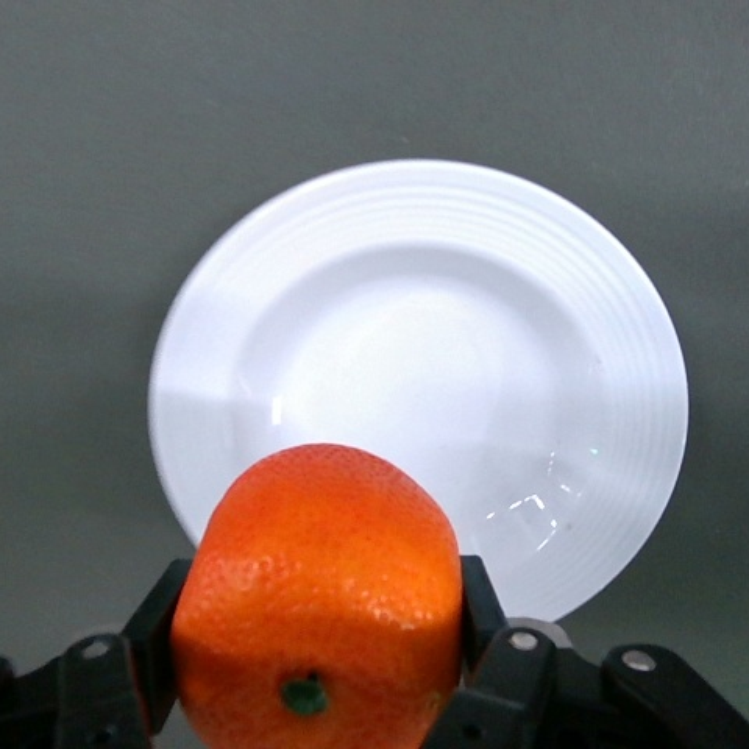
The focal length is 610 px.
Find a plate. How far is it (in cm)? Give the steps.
Position in the image: (433, 315)
Edges: (169, 314), (685, 435)
Apparent size = sqrt((685 - 169)^2 + (435 - 314)^2) = 530 px
True size ≈ 21.9 cm
Distance from the camera = focal length * true size / apparent size = 610 * 21.9 / 530 = 25.2 cm
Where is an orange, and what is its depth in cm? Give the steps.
Position in the image: (315, 628)
Edges: (181, 596), (459, 596)
Apparent size = 459 - 181 = 278 px
True size ≈ 5.7 cm
Distance from the camera = focal length * true size / apparent size = 610 * 5.7 / 278 = 12.5 cm
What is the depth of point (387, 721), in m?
0.119
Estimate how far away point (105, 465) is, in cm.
30.4
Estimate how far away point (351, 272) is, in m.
0.246
